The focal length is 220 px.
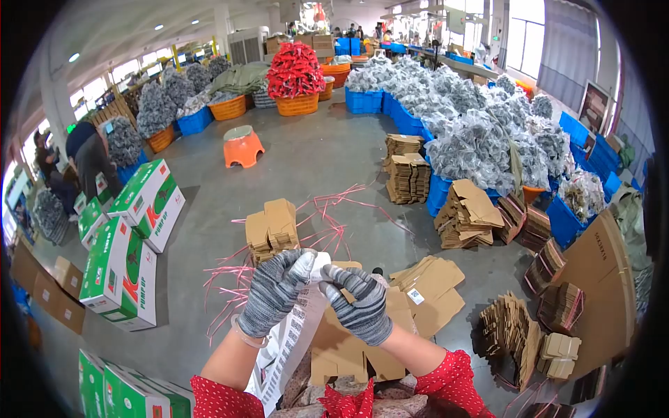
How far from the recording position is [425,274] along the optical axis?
2.778 feet

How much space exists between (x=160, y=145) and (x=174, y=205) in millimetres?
1367

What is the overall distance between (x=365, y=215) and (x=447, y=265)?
0.57m

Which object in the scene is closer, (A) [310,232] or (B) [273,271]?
(B) [273,271]

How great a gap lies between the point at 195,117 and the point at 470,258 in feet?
10.28

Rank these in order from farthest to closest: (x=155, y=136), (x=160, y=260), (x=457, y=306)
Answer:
(x=155, y=136)
(x=160, y=260)
(x=457, y=306)

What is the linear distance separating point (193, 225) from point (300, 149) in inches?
42.88

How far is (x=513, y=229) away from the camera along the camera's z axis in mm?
916

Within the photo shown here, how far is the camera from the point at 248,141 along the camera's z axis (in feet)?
5.18

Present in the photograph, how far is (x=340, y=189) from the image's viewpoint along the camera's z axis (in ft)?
4.75

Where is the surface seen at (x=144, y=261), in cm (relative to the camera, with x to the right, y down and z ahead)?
(-112.2, 32.6, 88.1)

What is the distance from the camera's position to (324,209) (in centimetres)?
131.2

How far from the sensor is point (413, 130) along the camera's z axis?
1.69 metres

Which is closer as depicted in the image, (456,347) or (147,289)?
(456,347)

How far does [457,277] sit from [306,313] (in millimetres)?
742

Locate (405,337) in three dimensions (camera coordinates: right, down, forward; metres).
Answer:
(0.115, 0.206, 0.281)

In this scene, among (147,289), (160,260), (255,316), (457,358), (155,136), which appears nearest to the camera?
(255,316)

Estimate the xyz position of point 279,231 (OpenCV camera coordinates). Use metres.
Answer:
(-0.237, 0.107, 0.947)

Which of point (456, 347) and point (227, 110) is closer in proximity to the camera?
point (456, 347)

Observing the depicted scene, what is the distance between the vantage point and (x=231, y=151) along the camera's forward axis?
1606 millimetres

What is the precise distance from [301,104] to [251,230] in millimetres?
1820

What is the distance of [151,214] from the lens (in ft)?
3.29

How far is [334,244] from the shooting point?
3.754 ft
